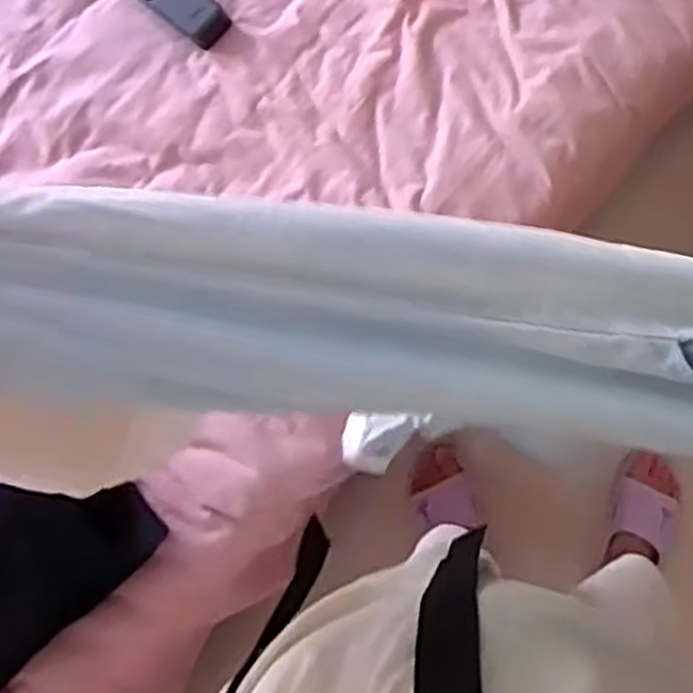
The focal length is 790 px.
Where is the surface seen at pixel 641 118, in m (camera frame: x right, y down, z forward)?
(0.362, -0.277, 0.892)

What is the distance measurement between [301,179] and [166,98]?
19.8cm

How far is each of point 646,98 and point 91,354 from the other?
0.74 meters

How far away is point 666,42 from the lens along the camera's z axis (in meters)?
0.84

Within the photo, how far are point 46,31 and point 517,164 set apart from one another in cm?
60.9

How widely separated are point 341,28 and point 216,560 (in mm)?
615

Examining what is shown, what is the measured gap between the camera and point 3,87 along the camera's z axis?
101.8cm

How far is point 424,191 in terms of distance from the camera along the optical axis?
0.91 m

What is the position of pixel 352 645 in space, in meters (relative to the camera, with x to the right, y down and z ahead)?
(0.010, 0.142, 0.457)

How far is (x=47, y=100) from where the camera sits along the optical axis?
1007 millimetres

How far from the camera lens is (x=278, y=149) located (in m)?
0.96

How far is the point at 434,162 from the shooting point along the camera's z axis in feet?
2.99

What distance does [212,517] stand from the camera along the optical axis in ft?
3.11

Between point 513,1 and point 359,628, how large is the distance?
0.72 metres

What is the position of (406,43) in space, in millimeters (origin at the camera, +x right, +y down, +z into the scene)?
(70, -371, 916)

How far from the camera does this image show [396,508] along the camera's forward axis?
4.304ft

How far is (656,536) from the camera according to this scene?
1.21 meters
